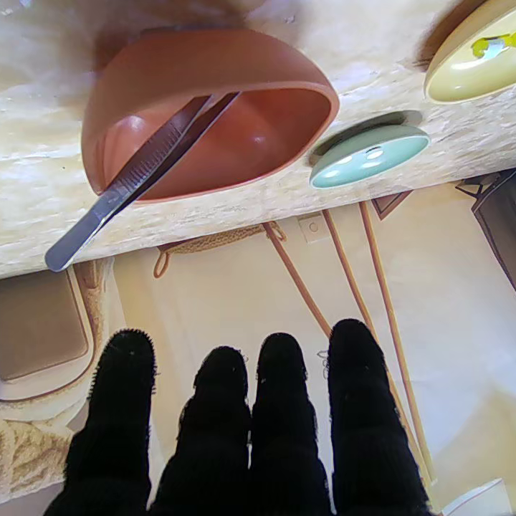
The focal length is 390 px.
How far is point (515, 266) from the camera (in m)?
0.74
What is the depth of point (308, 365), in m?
0.54
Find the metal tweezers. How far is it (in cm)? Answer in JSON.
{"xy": [157, 156], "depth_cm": 14.7}
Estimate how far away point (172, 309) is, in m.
0.47
